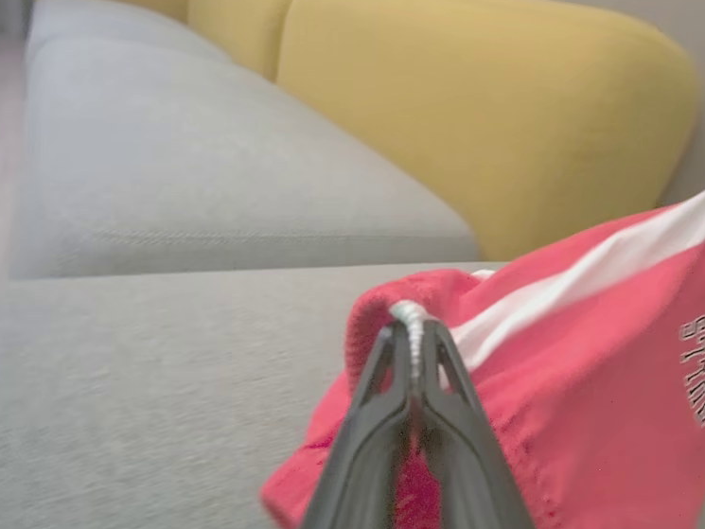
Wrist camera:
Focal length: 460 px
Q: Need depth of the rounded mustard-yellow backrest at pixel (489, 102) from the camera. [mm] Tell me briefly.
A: About 747 millimetres from the camera.
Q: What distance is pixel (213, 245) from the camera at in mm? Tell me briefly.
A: It's about 495 millimetres away.
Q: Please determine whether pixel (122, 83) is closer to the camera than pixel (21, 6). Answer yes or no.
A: Yes.
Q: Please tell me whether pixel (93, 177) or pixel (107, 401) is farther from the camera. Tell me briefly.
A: Pixel (93, 177) is further away.
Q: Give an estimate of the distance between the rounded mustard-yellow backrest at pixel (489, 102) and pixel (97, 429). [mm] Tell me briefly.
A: My estimate is 719 millimetres.
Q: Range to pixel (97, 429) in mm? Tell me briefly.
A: The camera is 200 millimetres from pixel (97, 429).
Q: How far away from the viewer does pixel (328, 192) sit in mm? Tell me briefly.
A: The depth is 616 millimetres.
